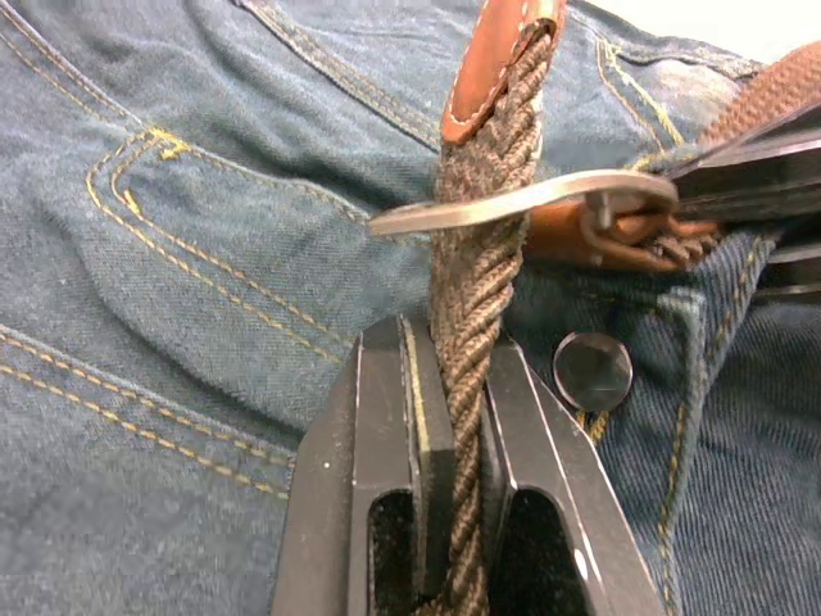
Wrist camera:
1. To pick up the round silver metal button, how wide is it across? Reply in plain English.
The round silver metal button measures 0.6 inches across.
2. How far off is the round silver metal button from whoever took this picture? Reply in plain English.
The distance from the camera to the round silver metal button is 3.9 inches.
